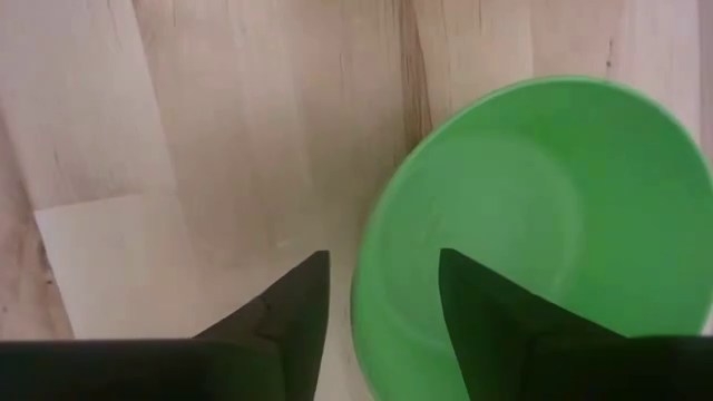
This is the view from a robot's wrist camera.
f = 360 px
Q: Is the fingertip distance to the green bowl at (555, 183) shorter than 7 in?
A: yep
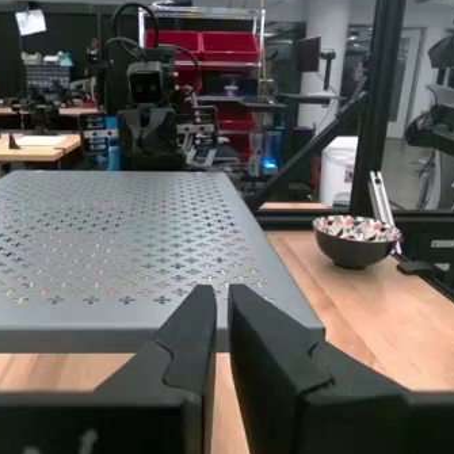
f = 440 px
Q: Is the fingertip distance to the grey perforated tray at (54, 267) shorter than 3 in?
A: nope
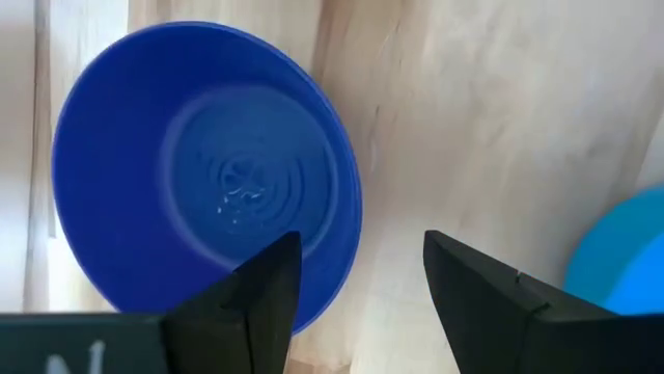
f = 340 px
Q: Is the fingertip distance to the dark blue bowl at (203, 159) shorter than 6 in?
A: yep
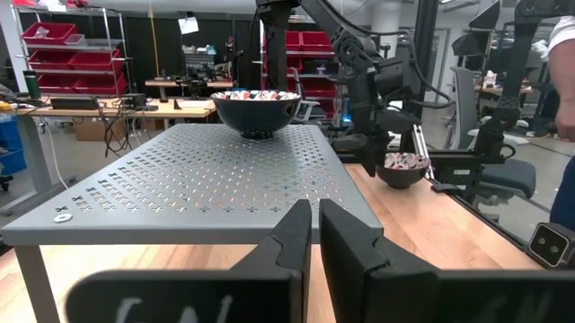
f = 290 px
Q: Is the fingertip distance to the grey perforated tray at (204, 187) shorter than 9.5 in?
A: yep
